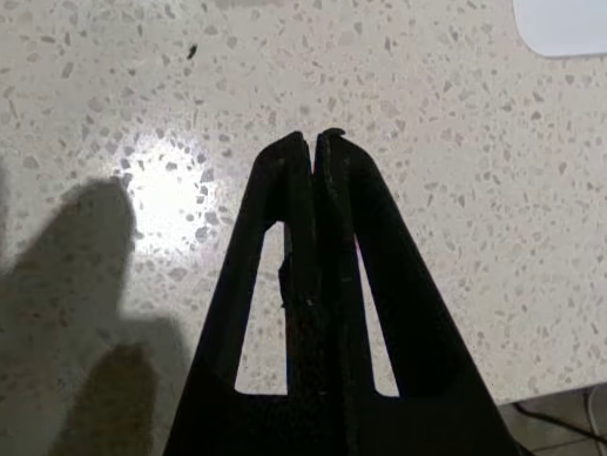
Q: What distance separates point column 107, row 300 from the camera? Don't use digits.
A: twenty-five centimetres
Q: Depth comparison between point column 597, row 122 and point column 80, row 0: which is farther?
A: point column 597, row 122
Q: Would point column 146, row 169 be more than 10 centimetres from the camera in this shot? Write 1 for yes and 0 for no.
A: 1
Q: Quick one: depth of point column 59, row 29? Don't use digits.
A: twenty-four centimetres
